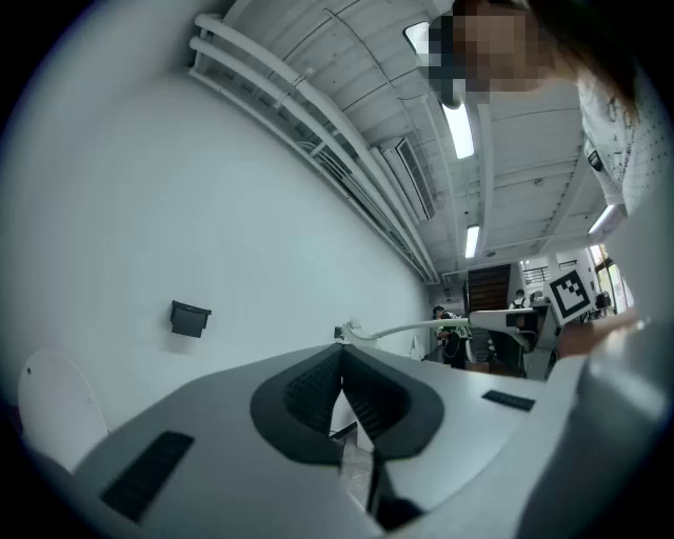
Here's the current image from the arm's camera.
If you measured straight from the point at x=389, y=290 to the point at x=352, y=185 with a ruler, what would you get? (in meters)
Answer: 1.57 m.
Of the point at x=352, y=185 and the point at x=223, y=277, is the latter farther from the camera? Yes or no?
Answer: No.
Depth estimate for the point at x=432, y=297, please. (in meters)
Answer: 5.12 m.
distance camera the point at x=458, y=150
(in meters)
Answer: 1.10 m.
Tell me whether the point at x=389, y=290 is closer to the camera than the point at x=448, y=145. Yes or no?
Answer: No.
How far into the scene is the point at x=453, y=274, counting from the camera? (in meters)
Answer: 4.25 m.
